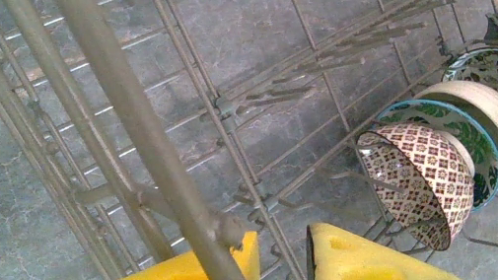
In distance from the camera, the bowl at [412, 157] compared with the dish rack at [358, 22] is closer.
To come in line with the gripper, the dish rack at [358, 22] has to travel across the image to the left.
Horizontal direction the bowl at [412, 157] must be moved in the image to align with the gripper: left.
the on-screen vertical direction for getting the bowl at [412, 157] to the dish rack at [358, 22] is up
